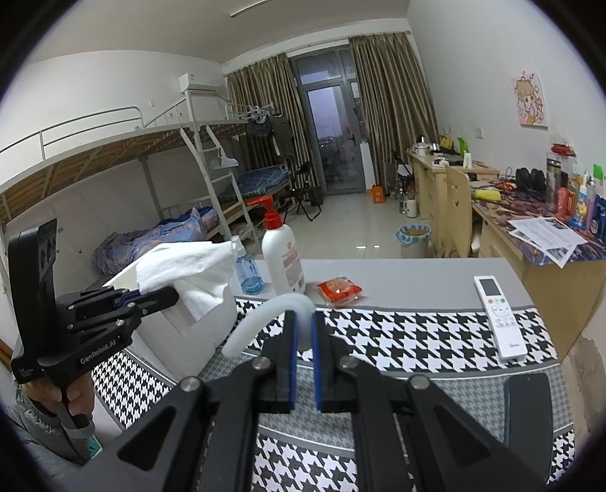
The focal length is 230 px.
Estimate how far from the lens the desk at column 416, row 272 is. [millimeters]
around 433 mm

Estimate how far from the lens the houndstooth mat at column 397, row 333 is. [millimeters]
around 318 mm

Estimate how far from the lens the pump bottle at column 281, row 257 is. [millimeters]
around 385 mm

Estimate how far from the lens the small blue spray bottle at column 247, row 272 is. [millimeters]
around 475 mm

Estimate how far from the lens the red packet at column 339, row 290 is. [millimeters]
around 403 mm

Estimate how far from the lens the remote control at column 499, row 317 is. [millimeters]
around 250 mm

